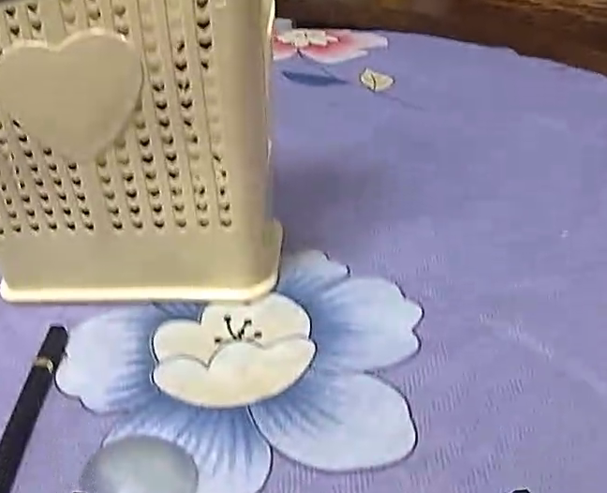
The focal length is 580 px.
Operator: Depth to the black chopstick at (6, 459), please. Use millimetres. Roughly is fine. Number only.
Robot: 172
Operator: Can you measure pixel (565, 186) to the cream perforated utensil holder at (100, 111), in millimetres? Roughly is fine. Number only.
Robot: 253
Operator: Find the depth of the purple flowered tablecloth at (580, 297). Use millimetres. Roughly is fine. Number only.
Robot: 232
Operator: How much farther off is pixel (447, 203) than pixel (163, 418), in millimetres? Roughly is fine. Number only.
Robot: 110
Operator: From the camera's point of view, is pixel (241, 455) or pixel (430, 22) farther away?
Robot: pixel (430, 22)
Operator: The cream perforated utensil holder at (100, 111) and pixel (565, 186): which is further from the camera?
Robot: pixel (565, 186)
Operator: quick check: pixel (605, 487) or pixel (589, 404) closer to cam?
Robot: pixel (605, 487)
